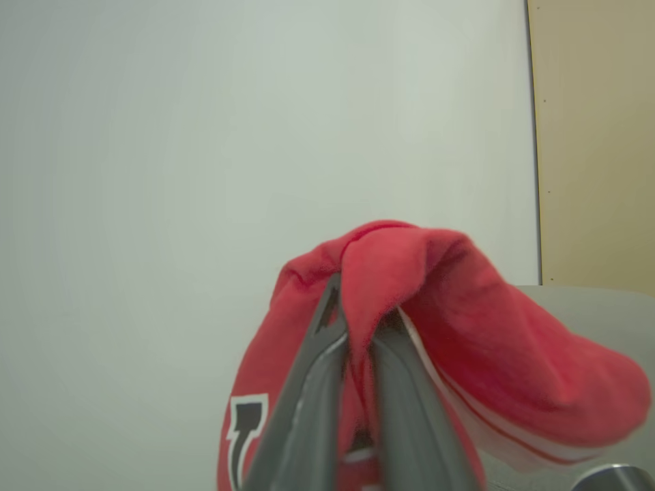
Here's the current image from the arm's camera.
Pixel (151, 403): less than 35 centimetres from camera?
no
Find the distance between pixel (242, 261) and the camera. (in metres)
0.597 metres
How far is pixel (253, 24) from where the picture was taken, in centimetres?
59.9 centimetres
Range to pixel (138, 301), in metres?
0.502 metres
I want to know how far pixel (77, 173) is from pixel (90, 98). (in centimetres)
10.2 centimetres
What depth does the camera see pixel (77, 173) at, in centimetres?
45.6 centimetres
